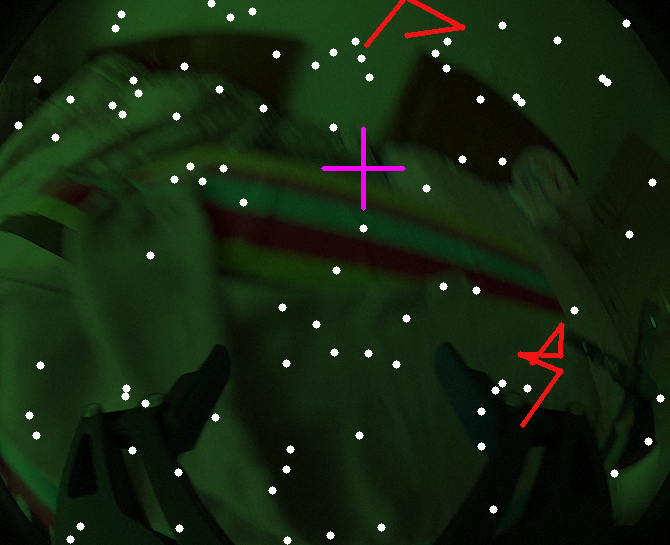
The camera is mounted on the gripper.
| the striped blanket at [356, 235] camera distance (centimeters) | 36 |
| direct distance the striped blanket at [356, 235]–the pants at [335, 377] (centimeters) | 21 |
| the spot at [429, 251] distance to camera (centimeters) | 39 |
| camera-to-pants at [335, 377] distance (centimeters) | 20 |
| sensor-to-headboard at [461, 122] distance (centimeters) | 116 |
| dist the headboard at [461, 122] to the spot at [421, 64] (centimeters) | 41 |
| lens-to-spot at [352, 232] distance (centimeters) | 36 |
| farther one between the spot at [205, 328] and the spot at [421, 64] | spot at [421, 64] |
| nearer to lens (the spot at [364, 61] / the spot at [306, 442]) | spot at [306, 442] |
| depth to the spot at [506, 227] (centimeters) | 98 |
